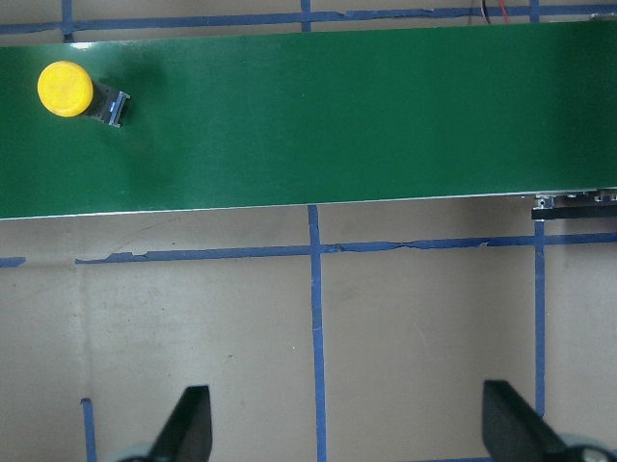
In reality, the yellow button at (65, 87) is thirty-nine millimetres wide.
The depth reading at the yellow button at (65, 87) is three hundred thirty-nine millimetres.
